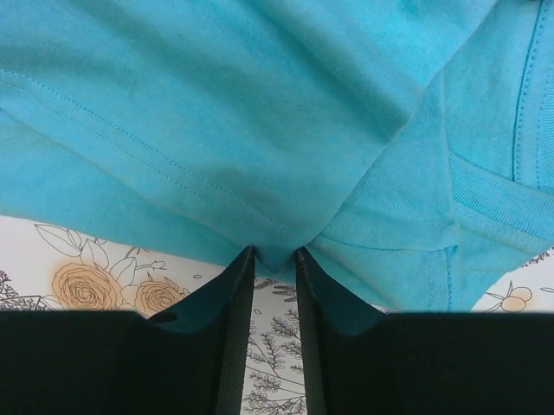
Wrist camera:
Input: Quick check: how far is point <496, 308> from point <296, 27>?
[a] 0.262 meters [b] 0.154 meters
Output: b
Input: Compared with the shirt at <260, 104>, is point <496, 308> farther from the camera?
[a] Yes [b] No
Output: a
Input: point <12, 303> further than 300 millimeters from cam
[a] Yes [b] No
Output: b
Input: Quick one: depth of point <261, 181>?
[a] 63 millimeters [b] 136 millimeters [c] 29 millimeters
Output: b
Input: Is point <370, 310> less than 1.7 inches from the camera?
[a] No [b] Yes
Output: a
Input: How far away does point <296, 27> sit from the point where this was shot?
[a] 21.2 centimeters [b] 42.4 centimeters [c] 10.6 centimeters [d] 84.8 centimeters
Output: c
